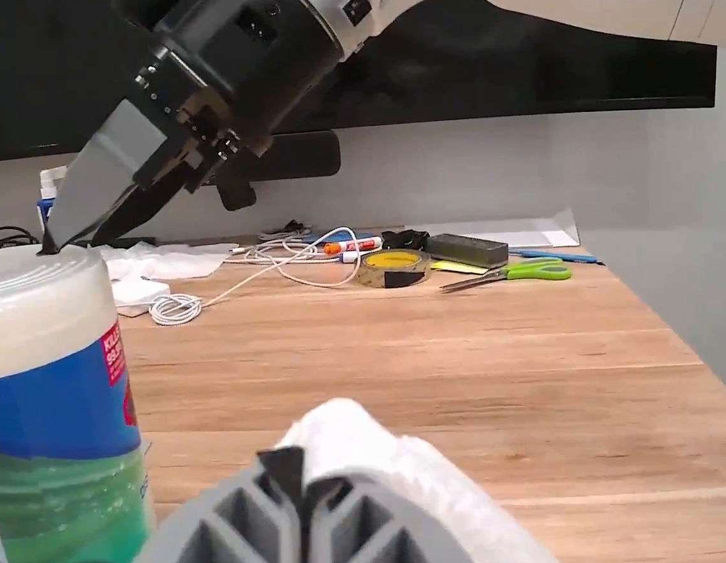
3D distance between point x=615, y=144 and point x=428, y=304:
608 millimeters
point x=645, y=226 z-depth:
1215 millimeters
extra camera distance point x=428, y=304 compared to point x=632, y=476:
357 millimeters
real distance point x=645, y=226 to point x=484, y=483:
935 millimeters
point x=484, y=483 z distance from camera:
443 millimeters
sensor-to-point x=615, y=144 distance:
1168 millimeters
